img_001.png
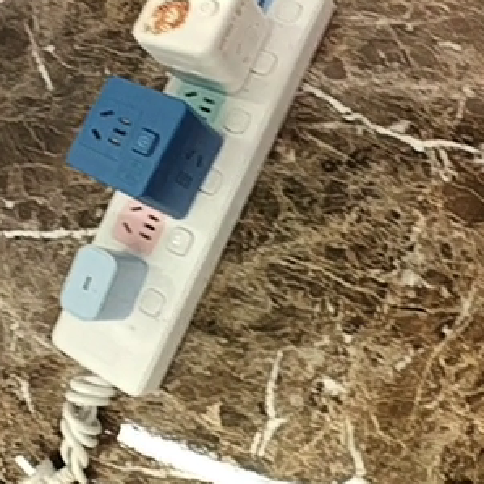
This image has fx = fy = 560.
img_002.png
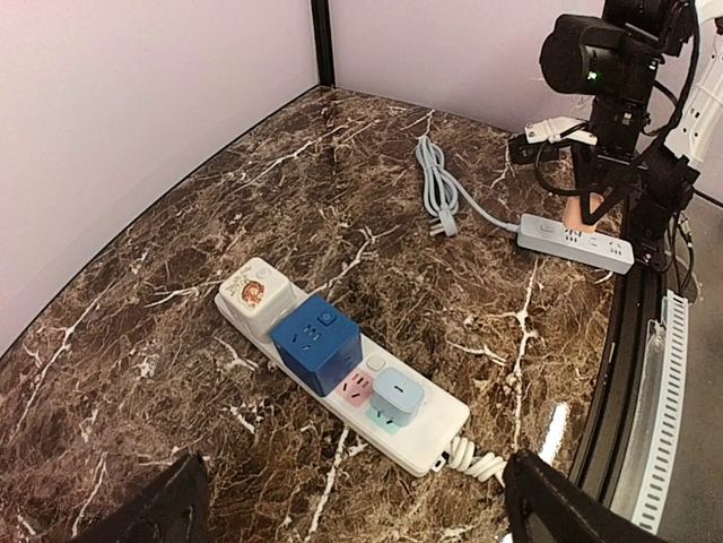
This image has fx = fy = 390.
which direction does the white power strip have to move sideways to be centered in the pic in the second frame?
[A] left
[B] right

A

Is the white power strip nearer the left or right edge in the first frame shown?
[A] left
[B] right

A

